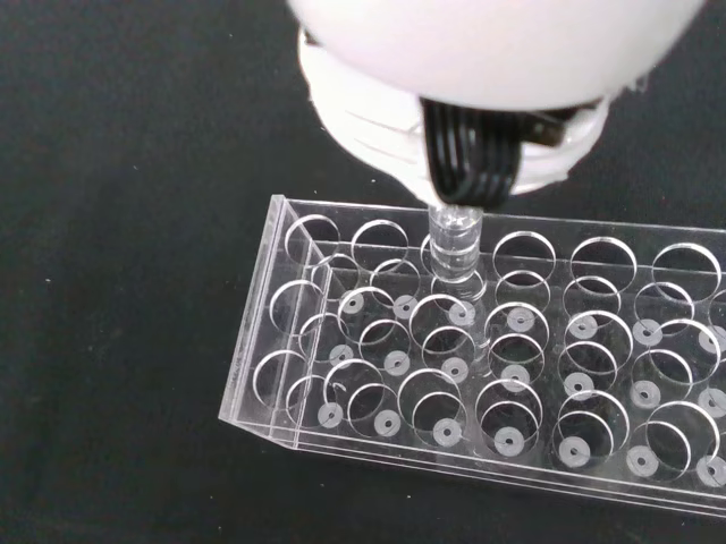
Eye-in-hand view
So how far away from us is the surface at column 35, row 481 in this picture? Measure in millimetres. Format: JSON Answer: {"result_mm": 297}
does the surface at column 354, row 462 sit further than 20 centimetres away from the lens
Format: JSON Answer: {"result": true}
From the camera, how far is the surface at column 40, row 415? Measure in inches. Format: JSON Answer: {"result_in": 12.1}
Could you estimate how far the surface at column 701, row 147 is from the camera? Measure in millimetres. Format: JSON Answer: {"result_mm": 298}
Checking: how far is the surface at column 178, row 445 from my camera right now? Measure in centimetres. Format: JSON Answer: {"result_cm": 29.2}
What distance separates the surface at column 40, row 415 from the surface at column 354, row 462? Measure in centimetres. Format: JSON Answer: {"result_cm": 14.2}
